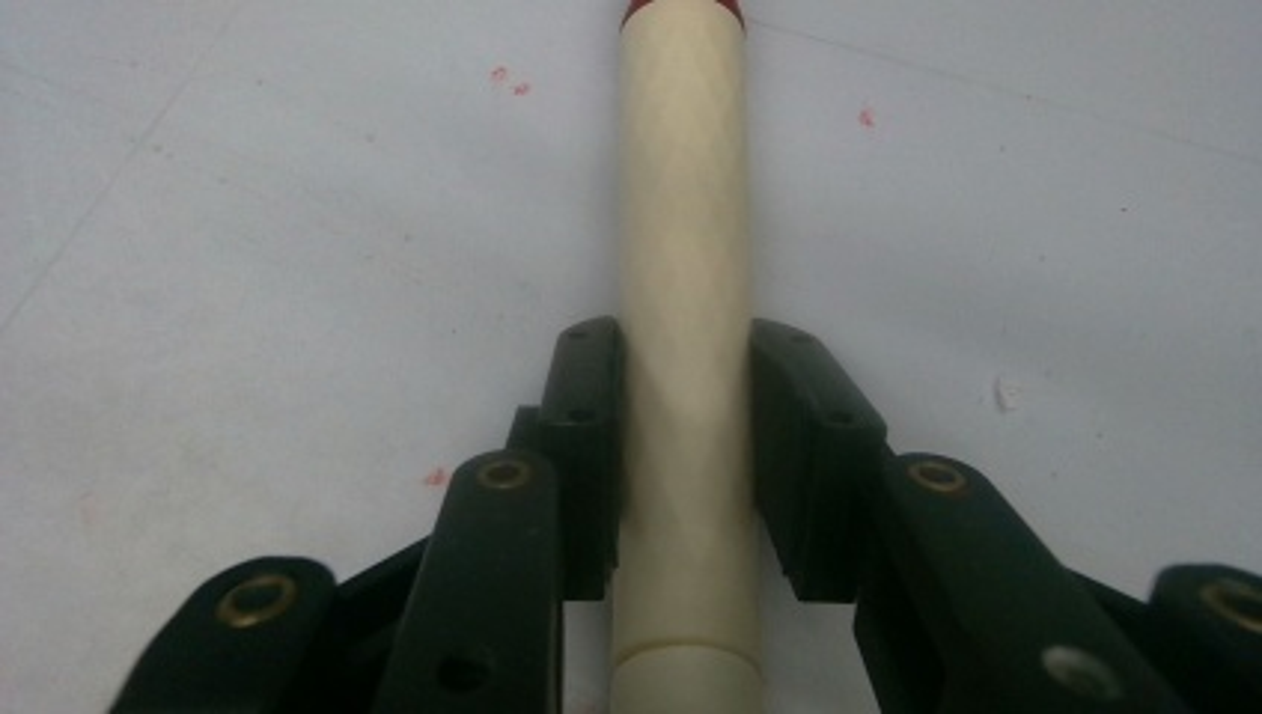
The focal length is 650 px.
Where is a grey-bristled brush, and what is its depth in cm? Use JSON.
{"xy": [683, 269], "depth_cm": 9.2}
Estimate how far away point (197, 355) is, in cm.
11.3
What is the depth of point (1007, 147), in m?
0.130
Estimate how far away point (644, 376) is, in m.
0.089
